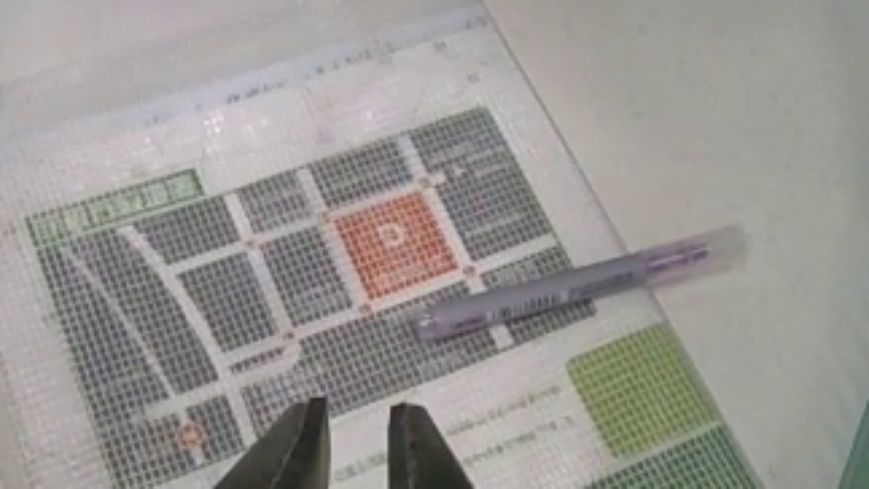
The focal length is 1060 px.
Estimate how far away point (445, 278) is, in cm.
36.4
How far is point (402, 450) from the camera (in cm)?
12.8
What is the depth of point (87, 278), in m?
0.353
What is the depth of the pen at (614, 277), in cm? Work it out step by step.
Actual span ≈ 12.6 cm
Opposite edges: (412, 330), (743, 244)
Apparent span = √((743 - 412)² + (330 - 244)²) = 342 px
Depth = focal length × actual span / apparent span = 1060 × 12.6 / 342 = 39.1 cm
